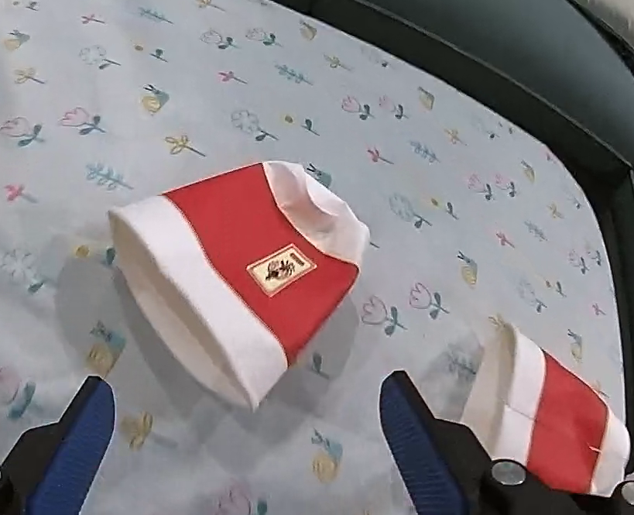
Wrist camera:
Depth to the small label at (285, 270), please. Answer in a sentence.
In this image, the depth of the small label at (285, 270) is roughly 0.179 m.

Figure out whether the point at (22, 483) or the point at (346, 434) is nearer the camera. Answer in a sentence.
Between the point at (346, 434) and the point at (22, 483), the lens is nearest to the point at (22, 483).

What's the camera's distance to the point at (356, 63)? Answer in a sentence.
Relative to the camera, the point at (356, 63) sits at a depth of 0.313 m.

the depth at the point at (18, 226)? Answer in a sentence.
The distance between the lens and the point at (18, 226) is 0.171 m.

Is the point at (185, 245) in excess of 0.08 m from the lens? Return a boolean.
true

Quick check: how far is the small label at (285, 270) from the point at (185, 245)? Answer in a sentence.
Going straight from the small label at (285, 270) to the point at (185, 245) covers 0.040 m.

Which is nearer to us in this shot, the point at (7, 483) or the point at (40, 86)? Answer in a sentence.
Looking at the point at (7, 483) and the point at (40, 86), the camera sits closer to the point at (7, 483).

